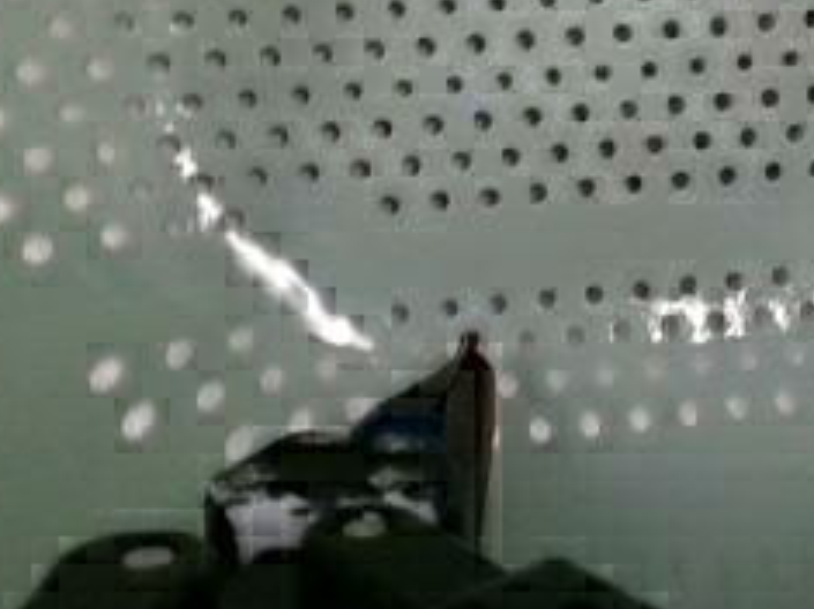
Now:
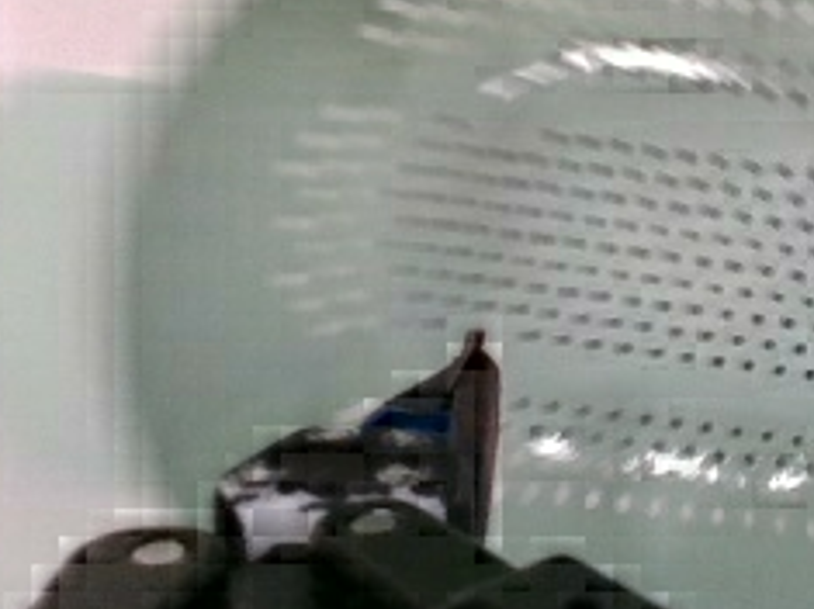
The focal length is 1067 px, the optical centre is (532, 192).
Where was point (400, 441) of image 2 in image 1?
on the gripper
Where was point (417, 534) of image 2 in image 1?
on the gripper
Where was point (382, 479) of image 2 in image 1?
on the gripper
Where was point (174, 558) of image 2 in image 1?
on the gripper
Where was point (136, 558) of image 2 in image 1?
on the gripper
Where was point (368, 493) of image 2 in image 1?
on the gripper
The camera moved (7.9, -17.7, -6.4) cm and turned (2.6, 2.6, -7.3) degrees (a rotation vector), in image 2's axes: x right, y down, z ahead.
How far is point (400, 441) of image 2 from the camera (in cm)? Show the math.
Same point in image 1: it moves with the camera, so can't triangulate
Depth by eye ≈ 12.4 cm
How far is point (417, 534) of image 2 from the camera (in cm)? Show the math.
Same point in image 1: it moves with the camera, so can't triangulate
Depth by eye ≈ 10.1 cm
